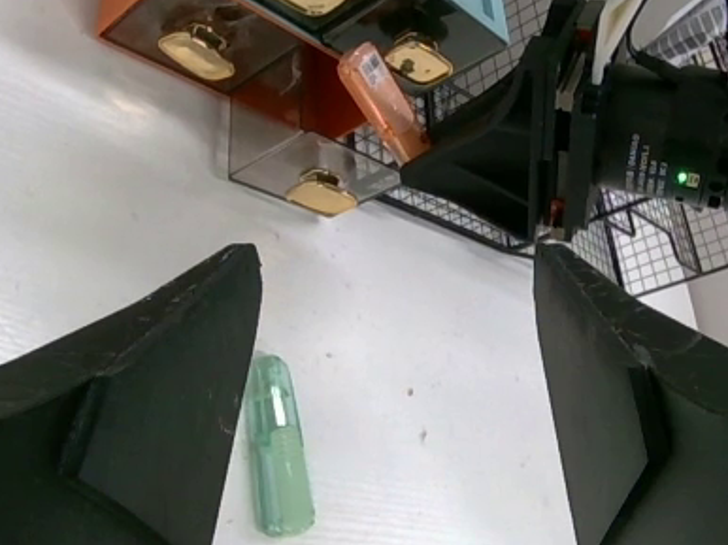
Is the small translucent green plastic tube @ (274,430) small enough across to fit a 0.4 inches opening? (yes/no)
No
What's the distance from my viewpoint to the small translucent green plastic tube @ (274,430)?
I'd estimate 0.356 metres.
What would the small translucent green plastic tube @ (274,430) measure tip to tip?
Roughly 0.084 metres at its longest.
